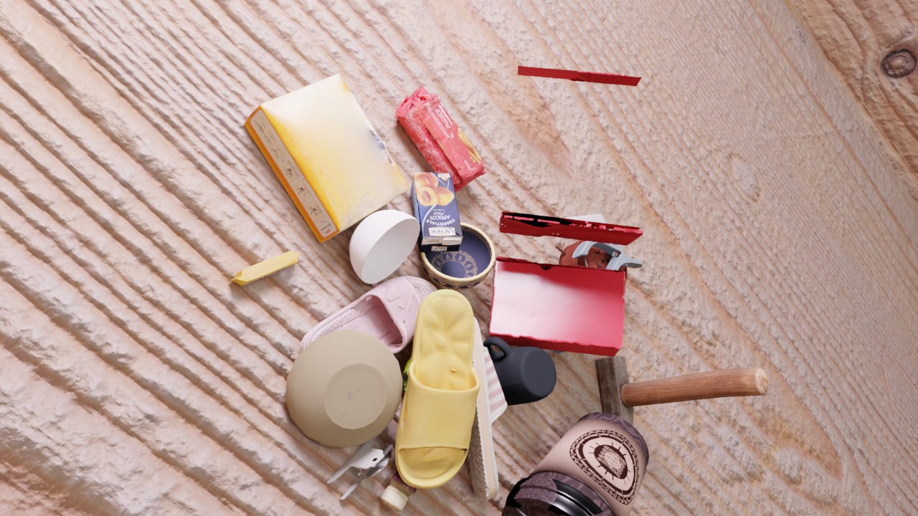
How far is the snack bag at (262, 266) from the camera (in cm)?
84.6
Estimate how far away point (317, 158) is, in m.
0.878
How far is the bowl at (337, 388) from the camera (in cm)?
83.0
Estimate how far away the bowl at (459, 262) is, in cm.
101.2
